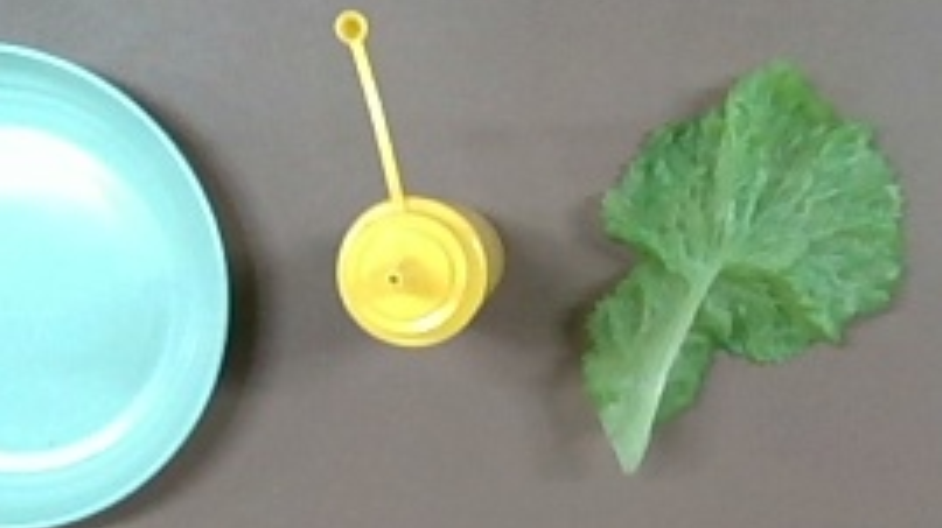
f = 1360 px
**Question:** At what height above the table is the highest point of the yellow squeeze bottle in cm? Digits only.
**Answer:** 15.0

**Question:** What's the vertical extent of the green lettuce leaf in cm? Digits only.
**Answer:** 3.8

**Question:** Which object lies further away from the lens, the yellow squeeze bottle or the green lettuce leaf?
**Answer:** green lettuce leaf

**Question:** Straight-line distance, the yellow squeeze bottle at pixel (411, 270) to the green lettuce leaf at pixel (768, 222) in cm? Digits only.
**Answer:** 18.5

